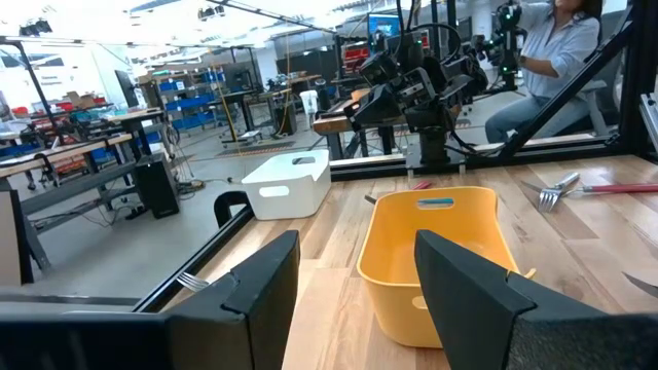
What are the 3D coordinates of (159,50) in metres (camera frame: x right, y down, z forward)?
(-2.421, -1.936, 4.671)

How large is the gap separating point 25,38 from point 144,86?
130.4 cm

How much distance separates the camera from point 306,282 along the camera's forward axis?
1.420ft

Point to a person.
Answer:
(555, 52)

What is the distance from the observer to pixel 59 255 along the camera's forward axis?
116.78 inches

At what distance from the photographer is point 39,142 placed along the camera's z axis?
346.3 centimetres

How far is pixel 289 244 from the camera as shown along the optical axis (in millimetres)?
91

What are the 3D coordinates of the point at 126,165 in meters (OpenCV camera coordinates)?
(-2.201, -0.235, 3.566)

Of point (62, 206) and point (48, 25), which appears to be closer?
point (62, 206)

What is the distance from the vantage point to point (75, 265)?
2.73m

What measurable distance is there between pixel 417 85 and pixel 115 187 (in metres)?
4.47

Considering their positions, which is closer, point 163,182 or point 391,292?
point 391,292

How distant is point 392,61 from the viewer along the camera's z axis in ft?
1.88

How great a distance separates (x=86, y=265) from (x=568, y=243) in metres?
3.28

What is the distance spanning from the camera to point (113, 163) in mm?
3925

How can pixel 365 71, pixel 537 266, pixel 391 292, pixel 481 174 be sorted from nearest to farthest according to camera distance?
pixel 391 292 < pixel 537 266 < pixel 365 71 < pixel 481 174

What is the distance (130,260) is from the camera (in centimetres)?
263.0

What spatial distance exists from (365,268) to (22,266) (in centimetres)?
333.9
